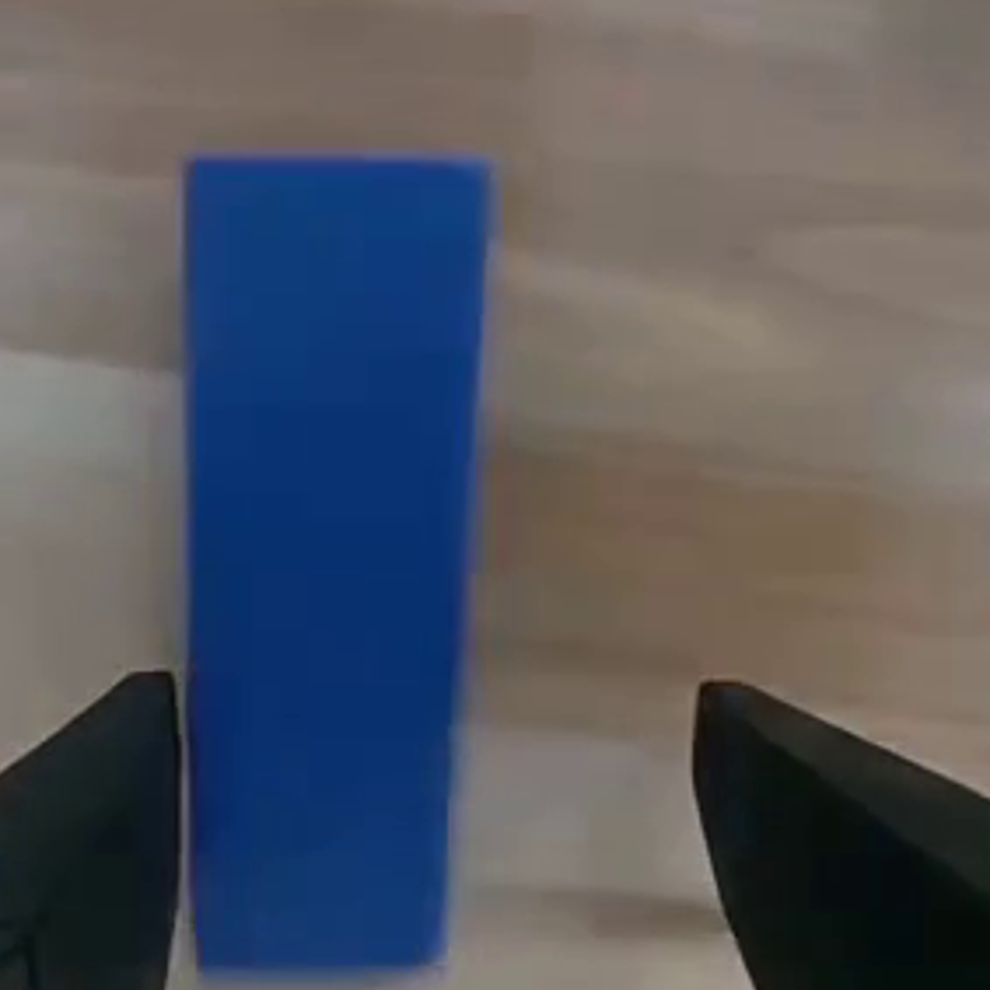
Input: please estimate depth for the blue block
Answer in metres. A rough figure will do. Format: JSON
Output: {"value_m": 0.09}
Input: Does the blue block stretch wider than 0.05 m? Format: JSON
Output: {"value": false}
